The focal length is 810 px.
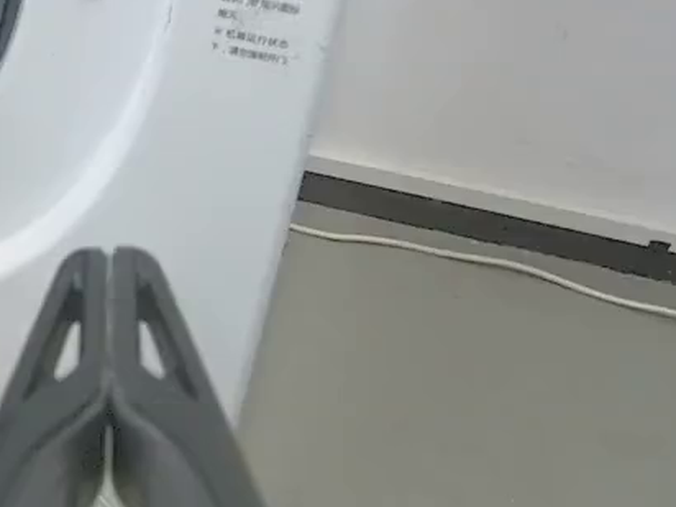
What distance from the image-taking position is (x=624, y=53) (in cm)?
85.6

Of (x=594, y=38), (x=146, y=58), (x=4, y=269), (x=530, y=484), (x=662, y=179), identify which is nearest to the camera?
(x=146, y=58)

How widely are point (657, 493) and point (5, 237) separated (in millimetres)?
625

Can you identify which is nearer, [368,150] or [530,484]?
[530,484]

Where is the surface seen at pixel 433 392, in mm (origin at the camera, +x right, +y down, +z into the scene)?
(83, 130, 820)

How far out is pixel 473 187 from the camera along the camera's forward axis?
960 millimetres

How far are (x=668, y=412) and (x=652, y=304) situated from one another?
14.3 cm

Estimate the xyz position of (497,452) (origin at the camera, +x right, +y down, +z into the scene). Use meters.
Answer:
(0.132, 0.173, 0.784)

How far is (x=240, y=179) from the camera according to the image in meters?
0.338

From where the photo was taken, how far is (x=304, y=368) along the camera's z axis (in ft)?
2.642

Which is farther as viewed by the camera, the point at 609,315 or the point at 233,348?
the point at 609,315

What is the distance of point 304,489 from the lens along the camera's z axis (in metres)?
0.700

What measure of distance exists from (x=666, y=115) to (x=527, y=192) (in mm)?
147

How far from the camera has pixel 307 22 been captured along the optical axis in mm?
296

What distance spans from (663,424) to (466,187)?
0.294 metres

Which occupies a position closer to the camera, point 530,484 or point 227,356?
point 227,356

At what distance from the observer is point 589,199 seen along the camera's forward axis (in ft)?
3.144

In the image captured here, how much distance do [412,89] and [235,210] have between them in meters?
0.581

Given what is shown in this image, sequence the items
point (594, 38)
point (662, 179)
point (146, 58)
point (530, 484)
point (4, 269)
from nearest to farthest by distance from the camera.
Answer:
point (146, 58), point (4, 269), point (530, 484), point (594, 38), point (662, 179)

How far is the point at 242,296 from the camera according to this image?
0.377 metres

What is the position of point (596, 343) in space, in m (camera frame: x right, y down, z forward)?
(0.248, 0.089, 0.921)

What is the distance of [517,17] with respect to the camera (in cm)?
84.1

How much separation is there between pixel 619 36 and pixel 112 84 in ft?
2.071
